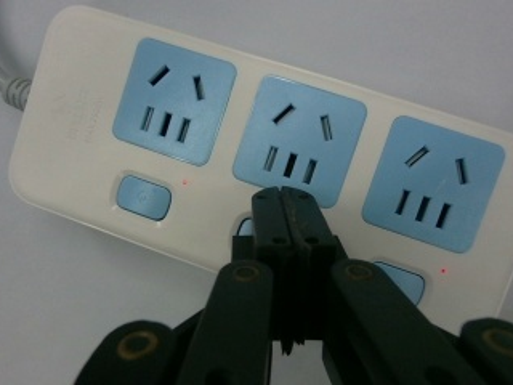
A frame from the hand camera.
What gripper opening do I need for the blue button seen at (145, 198) (mm)? Leave out the unit.
Answer:
11
What's your best estimate of how long the blue button seen at (145, 198) is (mm)? Leave out the unit.
Answer:
17
How much distance lies between the blue button seen at (145, 198) and the power strip seen at (175, 124), point to point (mm)? Leave out the unit.
Answer:
26
distance camera the power strip
Report lengths in mm. Leave out the unit.
Answer:
111
